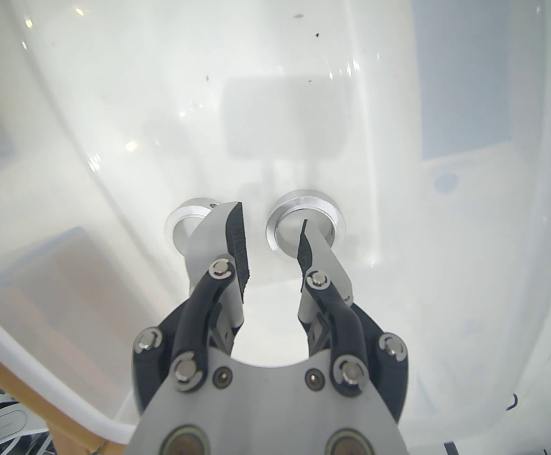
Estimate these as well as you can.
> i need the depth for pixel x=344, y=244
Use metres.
The distance between the lens and pixel x=344, y=244 is 0.153 m.
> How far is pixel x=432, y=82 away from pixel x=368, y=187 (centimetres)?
In the real scene, pixel x=432, y=82 and pixel x=368, y=187 are separated by 6.1 cm, point to point.
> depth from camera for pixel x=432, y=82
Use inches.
The depth of pixel x=432, y=82 is 4.2 in.
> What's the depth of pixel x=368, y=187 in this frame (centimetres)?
The depth of pixel x=368, y=187 is 13.4 cm.
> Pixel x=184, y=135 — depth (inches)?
Pixel x=184, y=135 appears at a camera distance of 5.0 in.
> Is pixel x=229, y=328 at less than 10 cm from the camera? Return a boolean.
true
